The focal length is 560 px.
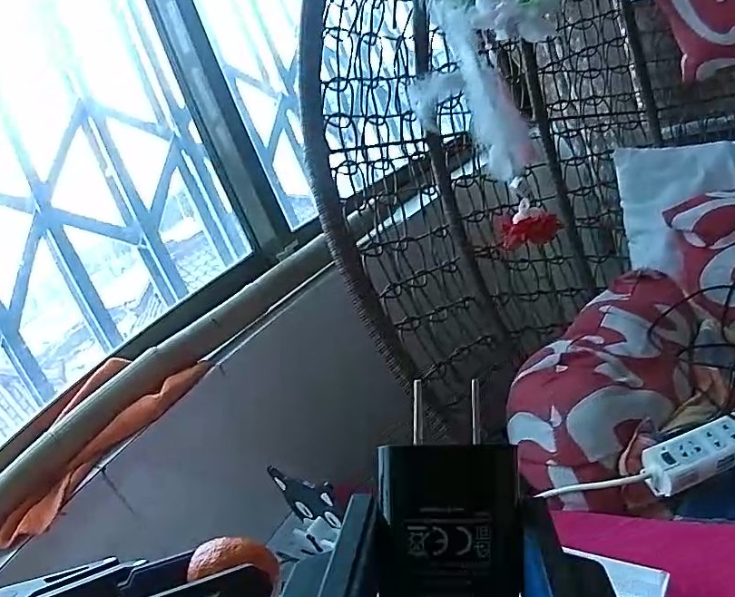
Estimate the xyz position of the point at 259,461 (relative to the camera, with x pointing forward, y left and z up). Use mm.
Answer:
(700, 145, -208)

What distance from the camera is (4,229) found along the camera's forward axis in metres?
0.690

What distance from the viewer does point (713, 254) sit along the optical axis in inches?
27.91

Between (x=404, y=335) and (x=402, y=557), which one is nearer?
(x=402, y=557)

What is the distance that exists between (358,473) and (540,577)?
0.767 m

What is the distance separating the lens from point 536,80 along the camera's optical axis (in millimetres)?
825

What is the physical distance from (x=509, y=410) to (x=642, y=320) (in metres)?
0.225

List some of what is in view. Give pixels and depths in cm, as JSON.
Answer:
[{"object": "glossy black boxy charger", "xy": [449, 542], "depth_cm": 10.5}]

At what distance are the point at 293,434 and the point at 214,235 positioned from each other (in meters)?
0.390

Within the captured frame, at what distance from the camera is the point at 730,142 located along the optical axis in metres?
0.783

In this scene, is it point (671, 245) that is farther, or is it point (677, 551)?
point (671, 245)

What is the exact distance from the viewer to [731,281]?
0.687 metres

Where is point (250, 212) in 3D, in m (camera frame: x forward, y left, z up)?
(0.889, 0.190, 0.140)

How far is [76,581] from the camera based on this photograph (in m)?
0.214

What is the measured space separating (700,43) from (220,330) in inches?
32.96

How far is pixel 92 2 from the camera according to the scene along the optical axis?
760mm

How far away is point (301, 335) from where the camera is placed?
779 millimetres

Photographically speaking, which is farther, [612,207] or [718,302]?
[612,207]
